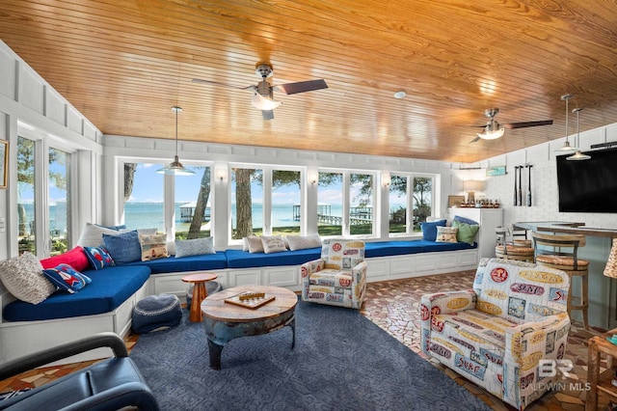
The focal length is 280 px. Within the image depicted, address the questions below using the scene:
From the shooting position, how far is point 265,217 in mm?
5523

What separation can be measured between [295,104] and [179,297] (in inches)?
124

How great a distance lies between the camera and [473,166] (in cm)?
704

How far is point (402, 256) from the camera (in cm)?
537

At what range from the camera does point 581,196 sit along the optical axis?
196 inches

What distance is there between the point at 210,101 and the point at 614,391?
4300 millimetres

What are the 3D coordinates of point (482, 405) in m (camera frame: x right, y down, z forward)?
(1.24, 1.43, 2.00)

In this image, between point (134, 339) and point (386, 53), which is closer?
point (386, 53)

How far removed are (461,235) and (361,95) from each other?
4.26 m

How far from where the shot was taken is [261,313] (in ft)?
8.11

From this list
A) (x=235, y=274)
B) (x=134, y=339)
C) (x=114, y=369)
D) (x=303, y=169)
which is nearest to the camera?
(x=114, y=369)

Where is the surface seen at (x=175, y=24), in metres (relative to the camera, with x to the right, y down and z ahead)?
(-0.99, -1.36, 2.11)

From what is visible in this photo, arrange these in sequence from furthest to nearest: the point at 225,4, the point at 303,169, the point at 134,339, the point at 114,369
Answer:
the point at 303,169
the point at 134,339
the point at 225,4
the point at 114,369

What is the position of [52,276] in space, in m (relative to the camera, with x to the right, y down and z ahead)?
(-2.36, 0.65, 2.59)

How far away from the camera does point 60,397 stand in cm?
134

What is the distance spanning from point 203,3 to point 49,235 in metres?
3.28

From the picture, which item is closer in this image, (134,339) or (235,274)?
(134,339)

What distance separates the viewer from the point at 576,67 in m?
2.80

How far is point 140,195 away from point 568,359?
599 centimetres

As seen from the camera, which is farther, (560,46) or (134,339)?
(134,339)

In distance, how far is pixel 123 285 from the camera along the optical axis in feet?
9.62

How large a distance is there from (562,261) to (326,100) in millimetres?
3178

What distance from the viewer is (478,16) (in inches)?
81.4
